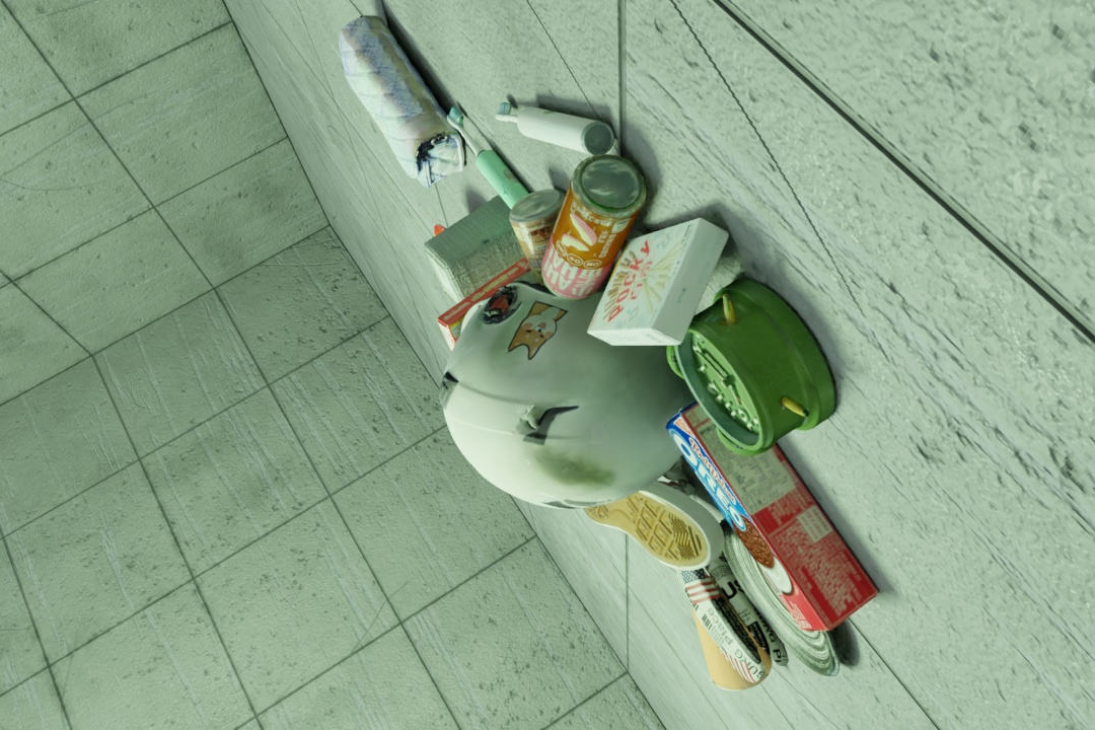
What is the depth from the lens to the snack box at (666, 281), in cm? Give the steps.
Opposite edges: (689, 220), (635, 346)
Physical size parallel to the image plane ≈ 10.2 cm
Size in the image = √((689 − 635)² + (346 − 220)²) = 137 px
Focal length ≈ 930 px
Depth = focal length × physical size ÷ size in the image = 930 × 10.2 ÷ 137 = 69.2 cm
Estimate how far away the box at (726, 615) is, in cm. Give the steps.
Opposite edges: (709, 565), (756, 685)
Physical size parallel to the image plane ≈ 14.3 cm
Size in the image = √((756 − 709)² + (685 − 565)²) = 129 px
Depth = focal length × physical size ÷ size in the image = 930 × 14.3 ÷ 129 = 103.1 cm
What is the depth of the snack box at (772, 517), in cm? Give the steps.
Opposite edges: (692, 404), (843, 622)
Physical size parallel to the image plane ≈ 21.7 cm
Size in the image = √((843 − 692)² + (622 − 404)²) = 265 px
Depth = focal length × physical size ÷ size in the image = 930 × 21.7 ÷ 265 = 76.2 cm
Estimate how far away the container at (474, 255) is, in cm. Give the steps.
Opposite edges: (430, 261), (509, 210)
Physical size parallel to the image plane ≈ 10.9 cm
Size in the image = √((509 − 430)² + (261 − 210)²) = 94 px
Depth = focal length × physical size ÷ size in the image = 930 × 10.9 ÷ 94 = 107.8 cm
